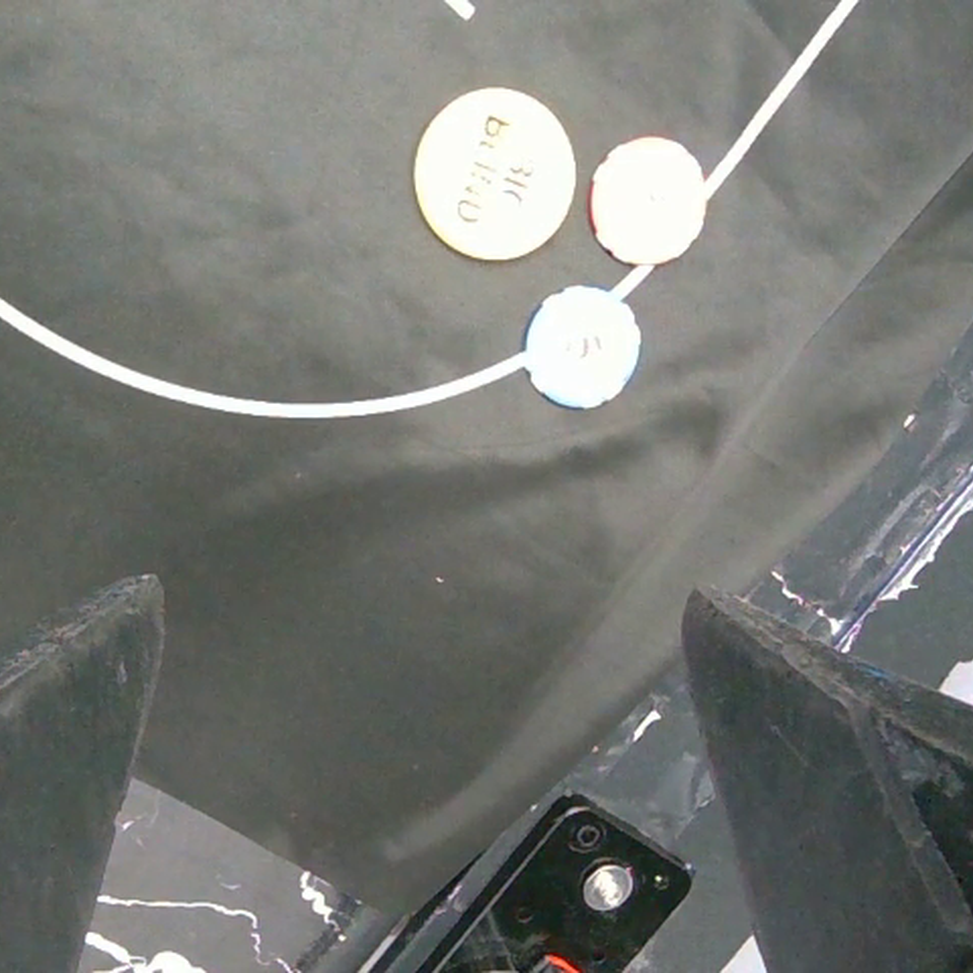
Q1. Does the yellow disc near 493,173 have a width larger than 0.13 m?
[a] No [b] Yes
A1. a

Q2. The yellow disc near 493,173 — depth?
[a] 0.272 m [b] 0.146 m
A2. a

